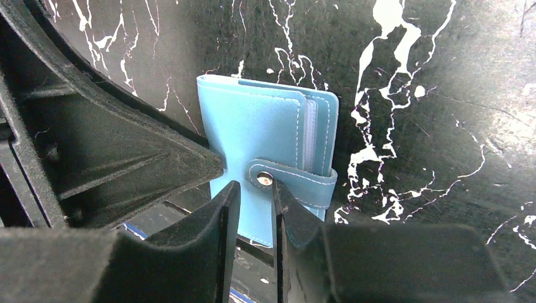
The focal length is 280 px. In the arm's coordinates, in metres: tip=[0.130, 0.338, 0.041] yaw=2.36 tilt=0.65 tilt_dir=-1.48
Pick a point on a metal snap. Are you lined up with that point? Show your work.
Metal snap: at (265, 178)
Spot straight below the gripper: (260, 181)
Offset right in the picture ≈ 0.003 m
Offset up in the picture ≈ 0.003 m
Picture right, in the arm's axes = (cos(yaw), sin(yaw)) = (cos(2.36), sin(2.36)) = (-0.710, 0.704)
Picture up, in the arm's axes = (-sin(yaw), cos(yaw)) = (-0.704, -0.710)
Move = offset right × picture right + offset up × picture up = 0.003 × (-0.710, 0.704) + 0.003 × (-0.704, -0.710) = (-0.004, 0.000) m
Target = tip + move = (0.130, 0.338) + (-0.004, 0.000) = (0.126, 0.338) m
Distance to move = √((-0.004)² + 0.000²) = 0.004 m
Lined up (within 0.02 m)? 0.004 < 0.02, so yes
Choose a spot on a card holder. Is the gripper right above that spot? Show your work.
Card holder: at (270, 121)
Spot straight below the gripper: (260, 181)
Offset right in the picture ≈ 0.005 m
Offset up in the picture ≈ 0.036 m
Picture right, in the arm's axes = (cos(yaw), sin(yaw)) = (cos(2.36), sin(2.36)) = (-0.710, 0.704)
Picture up, in the arm's axes = (-sin(yaw), cos(yaw)) = (-0.704, -0.710)
Move = offset right × picture right + offset up × picture up = 0.005 × (-0.710, 0.704) + 0.036 × (-0.704, -0.710) = (-0.029, -0.022) m
Target = tip + move = (0.130, 0.338) + (-0.029, -0.022) = (0.101, 0.316) m
Distance to move = √((-0.029)² + (-0.022)²) = 0.036 m
Lined up (within 0.02 m)? 0.036 ≥ 0.02, so no
